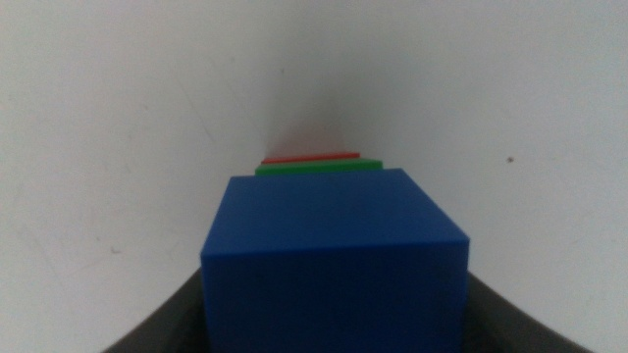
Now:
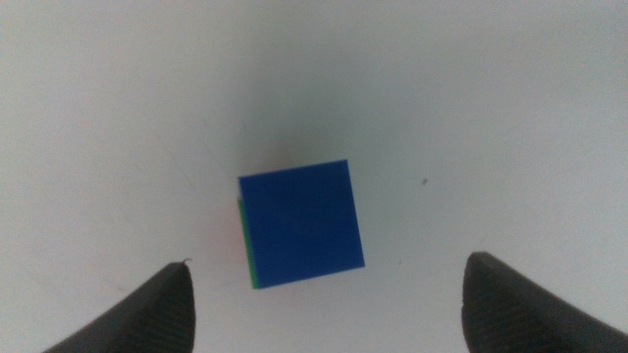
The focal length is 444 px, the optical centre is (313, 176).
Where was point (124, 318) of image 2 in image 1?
on the gripper
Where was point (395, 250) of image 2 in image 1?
hidden
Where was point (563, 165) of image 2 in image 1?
out of view
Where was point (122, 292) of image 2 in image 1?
[116, 254]
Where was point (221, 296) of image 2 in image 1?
hidden
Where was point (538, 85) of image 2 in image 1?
out of view
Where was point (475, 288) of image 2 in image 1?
on the gripper
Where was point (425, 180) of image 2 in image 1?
[509, 160]
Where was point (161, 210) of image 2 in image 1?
[170, 160]
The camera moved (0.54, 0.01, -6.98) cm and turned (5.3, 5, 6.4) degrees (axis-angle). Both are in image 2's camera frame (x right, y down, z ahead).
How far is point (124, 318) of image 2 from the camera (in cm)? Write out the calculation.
In image 1: it moves with the camera, so can't triangulate
Depth by eye ≈ 8.8 cm
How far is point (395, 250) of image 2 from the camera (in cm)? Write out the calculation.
In image 1: hidden, so can't triangulate
Depth by eye ≈ 33.6 cm
